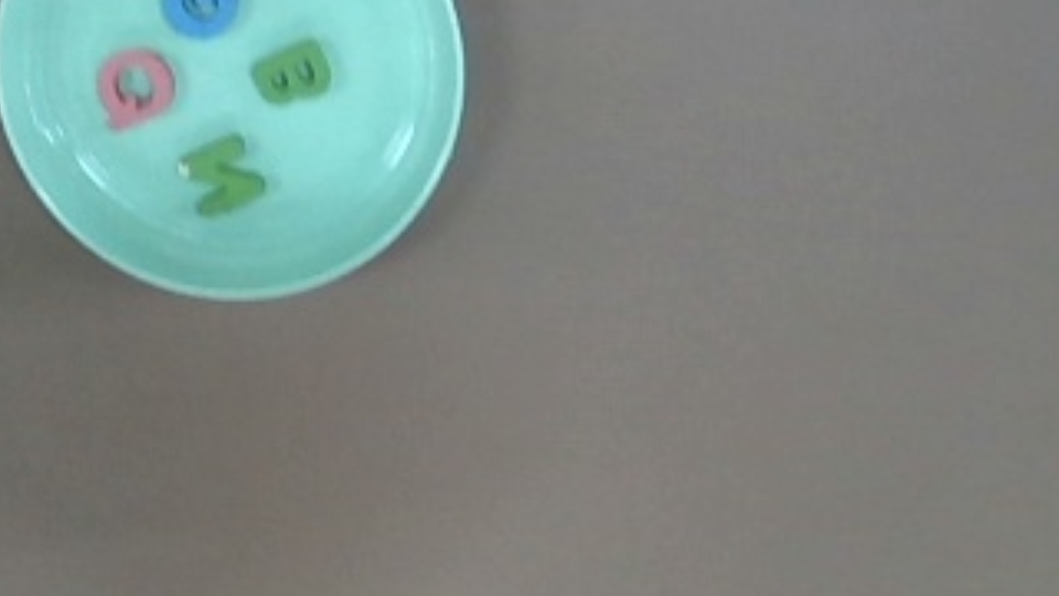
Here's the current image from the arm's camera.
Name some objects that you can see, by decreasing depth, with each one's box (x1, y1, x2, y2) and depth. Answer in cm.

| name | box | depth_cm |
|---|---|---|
| green letter | [179, 132, 268, 219] | 57.1 |
| pink letter | [99, 50, 175, 129] | 56.2 |
| green letter | [252, 40, 334, 106] | 56.1 |

